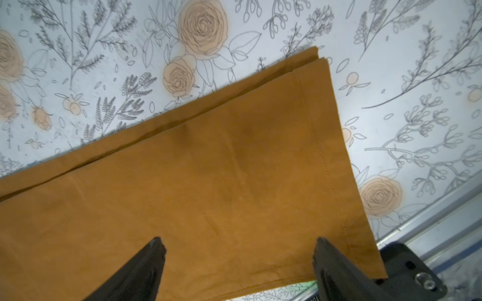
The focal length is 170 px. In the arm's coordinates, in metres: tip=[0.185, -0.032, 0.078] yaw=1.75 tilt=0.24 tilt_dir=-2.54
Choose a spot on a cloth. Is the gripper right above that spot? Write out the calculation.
Cloth: at (228, 177)
Where the gripper would land: (246, 190)
Gap right in the image ≈ -0.017 m
Gap up in the image ≈ 0.012 m
Image right, in the arm's axes = (cos(yaw), sin(yaw)) = (cos(1.75), sin(1.75)) = (-0.178, 0.984)
Image up, in the arm's axes = (-sin(yaw), cos(yaw)) = (-0.984, -0.178)
Move = gap right · image right + gap up · image up = -0.017 · (-0.178, 0.984) + 0.012 · (-0.984, -0.178) = (-0.009, -0.019) m
Goal = tip + move = (0.185, -0.032) + (-0.009, -0.019) = (0.176, -0.051) m
Distance to move = √((-0.009)² + (-0.019)²) = 0.021 m
Lined up (within 0.02 m)? 0.021 ≥ 0.02, so no
